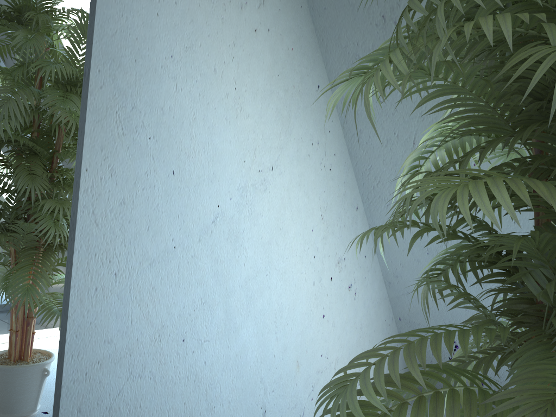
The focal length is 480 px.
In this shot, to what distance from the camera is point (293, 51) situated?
1.86 meters

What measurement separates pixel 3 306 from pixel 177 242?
1.64 ft

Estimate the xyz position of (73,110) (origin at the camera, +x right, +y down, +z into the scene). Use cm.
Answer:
(-51, -25, 121)

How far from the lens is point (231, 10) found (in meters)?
1.59

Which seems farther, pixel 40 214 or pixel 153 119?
pixel 153 119

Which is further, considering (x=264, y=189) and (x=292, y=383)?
(x=292, y=383)

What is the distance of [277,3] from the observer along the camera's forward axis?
5.81 ft

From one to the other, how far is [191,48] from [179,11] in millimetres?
108

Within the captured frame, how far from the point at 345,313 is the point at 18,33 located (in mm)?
1709

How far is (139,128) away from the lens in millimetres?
1341

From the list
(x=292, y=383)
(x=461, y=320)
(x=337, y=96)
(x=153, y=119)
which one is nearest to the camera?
(x=337, y=96)

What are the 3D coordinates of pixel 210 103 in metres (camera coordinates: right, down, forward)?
(-0.22, -0.34, 1.54)

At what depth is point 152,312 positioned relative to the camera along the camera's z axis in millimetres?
1401

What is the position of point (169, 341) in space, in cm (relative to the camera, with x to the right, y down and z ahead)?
(-33, 40, 145)

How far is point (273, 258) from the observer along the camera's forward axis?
5.98ft

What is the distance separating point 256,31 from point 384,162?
81cm

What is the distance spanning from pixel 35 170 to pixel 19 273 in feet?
0.80

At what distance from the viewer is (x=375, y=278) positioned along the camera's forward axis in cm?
247

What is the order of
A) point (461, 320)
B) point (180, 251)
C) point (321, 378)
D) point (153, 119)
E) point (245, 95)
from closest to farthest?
point (153, 119)
point (180, 251)
point (245, 95)
point (321, 378)
point (461, 320)

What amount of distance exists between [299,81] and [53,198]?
3.51ft

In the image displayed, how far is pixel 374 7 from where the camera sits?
1771mm

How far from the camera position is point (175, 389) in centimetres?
148

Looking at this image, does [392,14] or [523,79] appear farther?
[392,14]
